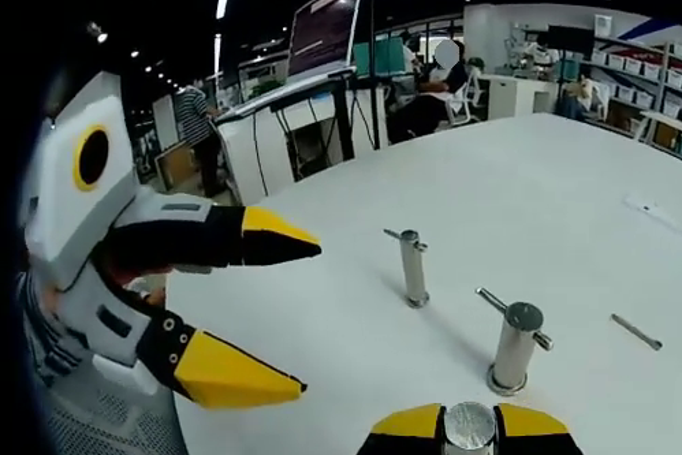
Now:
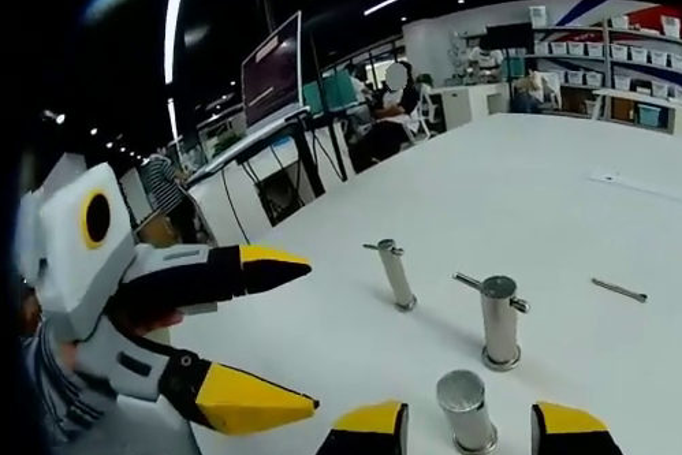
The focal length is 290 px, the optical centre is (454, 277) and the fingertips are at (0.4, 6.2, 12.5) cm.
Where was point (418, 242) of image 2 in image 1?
[442, 235]
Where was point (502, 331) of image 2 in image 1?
[515, 357]
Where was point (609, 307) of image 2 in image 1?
[623, 348]
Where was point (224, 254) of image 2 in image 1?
[225, 216]
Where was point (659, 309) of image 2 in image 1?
[671, 360]
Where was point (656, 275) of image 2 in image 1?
[674, 323]
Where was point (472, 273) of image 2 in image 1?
[497, 294]
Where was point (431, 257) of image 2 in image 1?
[452, 255]
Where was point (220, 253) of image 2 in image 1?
[221, 214]
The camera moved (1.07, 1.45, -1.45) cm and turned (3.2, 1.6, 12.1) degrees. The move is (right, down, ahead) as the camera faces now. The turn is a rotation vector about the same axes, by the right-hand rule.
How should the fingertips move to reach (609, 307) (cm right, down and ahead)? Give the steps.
Match in image 1: (623, 348)
Lens distortion: too large to triangulate
Estimated depth ~ 20.8 cm
Right of the camera ~ 12.4 cm
Down from the camera ~ 2.4 cm
Offset = (right, down, depth) - fingertips = (12.4, 2.4, 20.8) - (0.4, 6.2, 12.5) = (12.0, -3.8, 8.3) cm
Between the fingers? no
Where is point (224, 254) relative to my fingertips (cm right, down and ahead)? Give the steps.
Match in image 1: (225, 216)
Lens distortion: too large to triangulate
Estimated depth ~ 13.6 cm
Right of the camera ~ -14.1 cm
Down from the camera ~ -1.4 cm
Offset = (right, down, depth) - fingertips = (-14.1, -1.4, 13.6) - (0.4, 6.2, 12.5) = (-14.5, -7.6, 1.1) cm
Between the fingers? no
